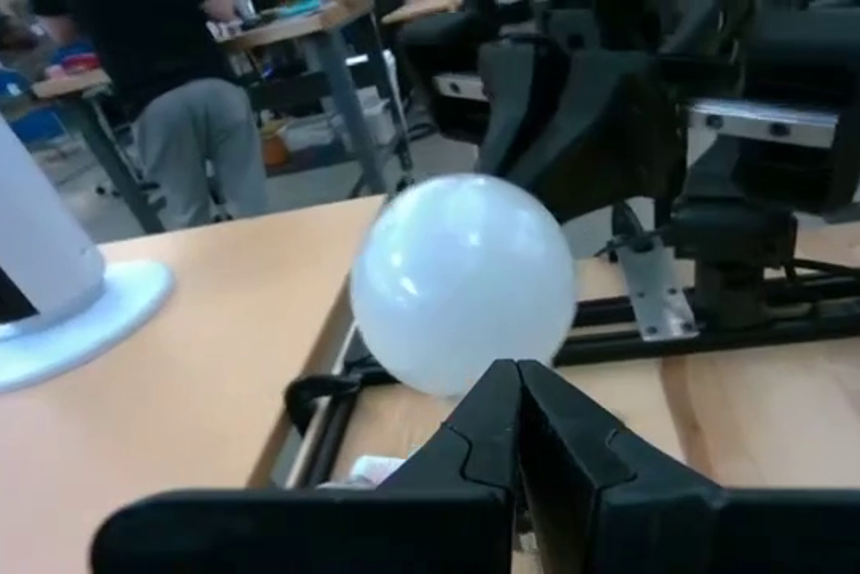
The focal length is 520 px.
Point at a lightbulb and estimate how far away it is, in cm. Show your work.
Location: (462, 270)
Opposite edges: (356, 317), (567, 245)
Size in the image = √((567 − 356)² + (317 − 245)²) = 223 px
Physical size ≈ 6.5 cm
Depth = focal length × physical size / size in the image = 520 × 6.5 / 223 = 15.2 cm
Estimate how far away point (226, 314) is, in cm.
69.3
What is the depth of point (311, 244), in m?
0.819
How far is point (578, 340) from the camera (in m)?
0.490
